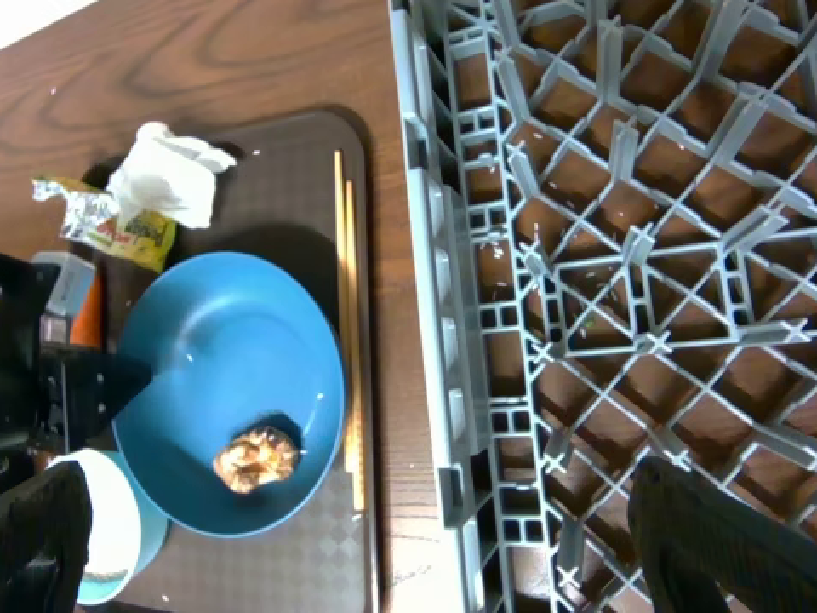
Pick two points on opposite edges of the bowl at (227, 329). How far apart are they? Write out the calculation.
Physical span ≈ 20.2 cm
Edge pixels: (221, 535), (240, 255)
Apparent span = √((240 − 221)² + (535 − 255)²) = 281 px
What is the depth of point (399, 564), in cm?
38.6
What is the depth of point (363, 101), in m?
0.428
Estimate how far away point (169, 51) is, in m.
0.511
